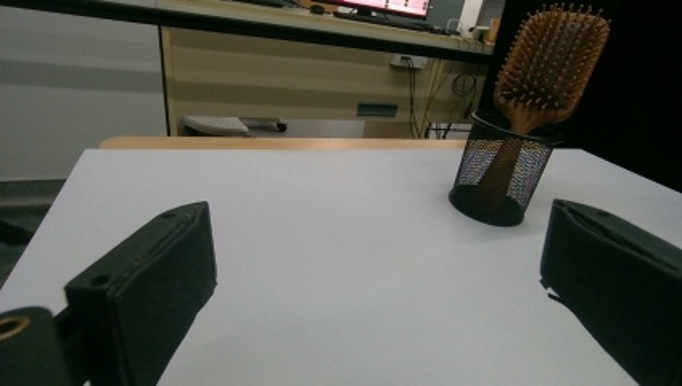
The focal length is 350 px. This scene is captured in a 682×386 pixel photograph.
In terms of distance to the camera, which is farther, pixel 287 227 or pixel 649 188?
pixel 649 188

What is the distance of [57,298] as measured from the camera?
205 mm

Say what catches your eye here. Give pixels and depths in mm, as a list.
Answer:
- hairbrush (549,65): 354 mm
- cup (501,174): 342 mm

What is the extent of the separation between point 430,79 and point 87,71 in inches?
53.74

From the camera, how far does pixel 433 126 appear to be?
5.922 ft

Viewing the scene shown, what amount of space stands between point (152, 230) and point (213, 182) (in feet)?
0.958

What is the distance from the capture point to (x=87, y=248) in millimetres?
244

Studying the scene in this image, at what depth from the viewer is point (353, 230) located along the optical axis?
31.5cm

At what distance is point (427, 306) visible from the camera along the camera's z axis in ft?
0.804

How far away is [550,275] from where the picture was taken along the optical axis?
88mm

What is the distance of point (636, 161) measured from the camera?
0.886 metres

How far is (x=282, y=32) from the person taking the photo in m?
1.052

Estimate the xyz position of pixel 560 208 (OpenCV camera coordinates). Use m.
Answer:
(0.053, 0.004, 0.085)

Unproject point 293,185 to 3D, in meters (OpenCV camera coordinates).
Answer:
(-0.051, -0.008, 0.373)

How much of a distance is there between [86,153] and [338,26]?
46.94 inches

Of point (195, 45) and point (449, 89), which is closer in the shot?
point (195, 45)

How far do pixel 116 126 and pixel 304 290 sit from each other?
1317mm

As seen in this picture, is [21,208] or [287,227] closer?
[287,227]
